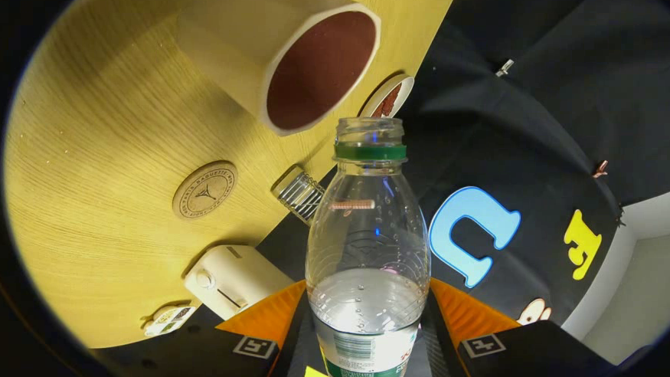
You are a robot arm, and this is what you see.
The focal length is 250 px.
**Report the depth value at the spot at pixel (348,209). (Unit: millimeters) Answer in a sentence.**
Looking through the camera, the spot at pixel (348,209) is about 102 millimeters away.

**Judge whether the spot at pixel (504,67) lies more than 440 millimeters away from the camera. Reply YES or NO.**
YES.

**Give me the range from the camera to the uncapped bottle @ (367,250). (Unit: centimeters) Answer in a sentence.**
The distance from the camera to the uncapped bottle @ (367,250) is 9.9 centimeters.

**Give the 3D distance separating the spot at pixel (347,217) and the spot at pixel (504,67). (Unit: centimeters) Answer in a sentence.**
Taking depth into account, the spot at pixel (347,217) and the spot at pixel (504,67) are 102.4 centimeters apart.

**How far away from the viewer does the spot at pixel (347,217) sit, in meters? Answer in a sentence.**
The camera is separated from the spot at pixel (347,217) by 0.102 meters.

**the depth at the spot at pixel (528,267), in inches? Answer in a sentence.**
From the viewpoint of this photo, the spot at pixel (528,267) is 26.4 inches away.

